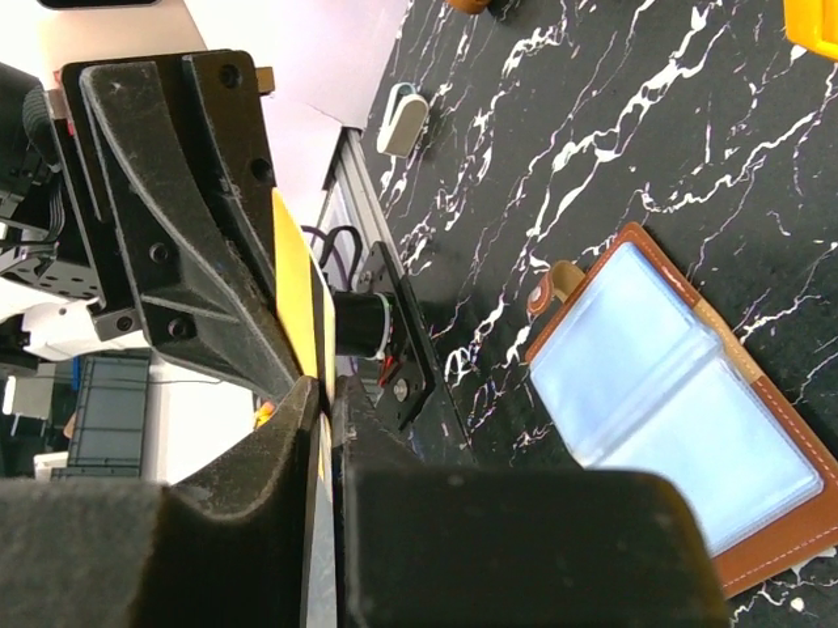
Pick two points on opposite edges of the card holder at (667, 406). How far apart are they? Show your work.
True size ~ 16.7 cm
Edges: (551, 269), (790, 564)
Apparent size = sqrt((790 - 551)**2 + (564 - 269)**2) = 380 px
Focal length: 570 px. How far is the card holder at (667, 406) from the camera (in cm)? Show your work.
Distance from the camera = focal length * true size / apparent size = 570 * 16.7 / 380 = 25.1 cm
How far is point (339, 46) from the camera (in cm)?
64.7
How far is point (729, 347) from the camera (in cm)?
22.6
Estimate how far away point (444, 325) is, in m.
0.453
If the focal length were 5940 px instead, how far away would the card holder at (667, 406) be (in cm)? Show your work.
Distance from the camera = focal length * true size / apparent size = 5940 * 16.7 / 380 = 261.0 cm
